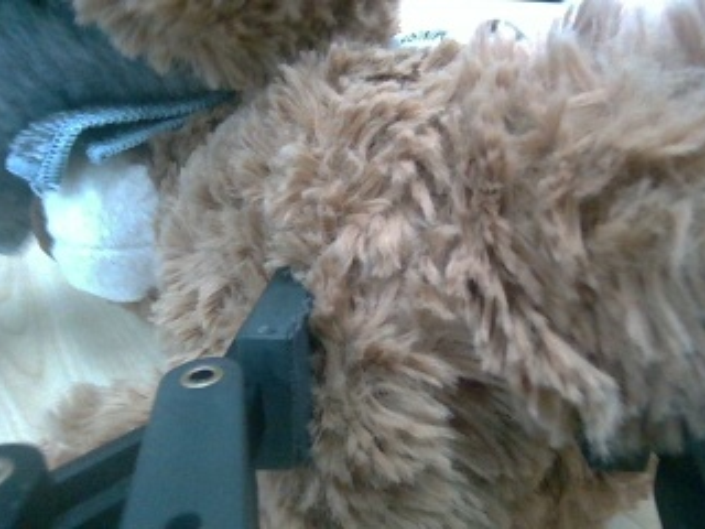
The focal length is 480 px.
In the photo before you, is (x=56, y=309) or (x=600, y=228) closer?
(x=600, y=228)

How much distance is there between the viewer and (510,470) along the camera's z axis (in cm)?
7.5

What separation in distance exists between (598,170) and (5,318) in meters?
0.318

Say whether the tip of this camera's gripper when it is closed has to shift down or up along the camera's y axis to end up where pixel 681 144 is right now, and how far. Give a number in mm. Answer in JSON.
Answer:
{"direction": "up", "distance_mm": 21}

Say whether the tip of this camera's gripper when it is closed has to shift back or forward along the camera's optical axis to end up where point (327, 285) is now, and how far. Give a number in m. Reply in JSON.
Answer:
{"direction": "back", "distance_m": 0.034}

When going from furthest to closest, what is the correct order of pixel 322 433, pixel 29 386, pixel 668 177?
pixel 29 386, pixel 322 433, pixel 668 177

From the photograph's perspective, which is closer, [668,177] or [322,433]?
[668,177]

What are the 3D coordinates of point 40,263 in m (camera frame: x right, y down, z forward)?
(-0.194, -0.001, 0.315)

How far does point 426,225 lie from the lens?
7.2cm

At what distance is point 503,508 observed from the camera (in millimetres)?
78

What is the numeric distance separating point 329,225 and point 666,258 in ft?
0.159

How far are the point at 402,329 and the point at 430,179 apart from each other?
2.4 cm

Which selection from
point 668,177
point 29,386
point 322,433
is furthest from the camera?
point 29,386

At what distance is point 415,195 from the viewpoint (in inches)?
2.90

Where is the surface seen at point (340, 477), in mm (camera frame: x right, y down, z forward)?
(-2, 34, 76)

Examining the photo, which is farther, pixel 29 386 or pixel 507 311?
pixel 29 386

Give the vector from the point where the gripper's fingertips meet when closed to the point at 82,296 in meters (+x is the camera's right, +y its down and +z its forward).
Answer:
(-0.168, 0.011, 0.167)

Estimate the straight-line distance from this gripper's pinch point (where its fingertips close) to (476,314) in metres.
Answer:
0.046

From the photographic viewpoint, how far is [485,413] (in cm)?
7.0

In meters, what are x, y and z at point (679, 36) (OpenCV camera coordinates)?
(0.045, -0.031, 0.061)

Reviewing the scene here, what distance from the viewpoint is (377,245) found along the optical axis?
72 millimetres

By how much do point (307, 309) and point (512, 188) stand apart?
0.119 feet

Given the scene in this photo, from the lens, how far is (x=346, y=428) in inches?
2.94

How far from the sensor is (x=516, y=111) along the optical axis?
70mm

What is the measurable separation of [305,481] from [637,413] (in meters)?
0.051

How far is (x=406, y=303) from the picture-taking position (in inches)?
2.77
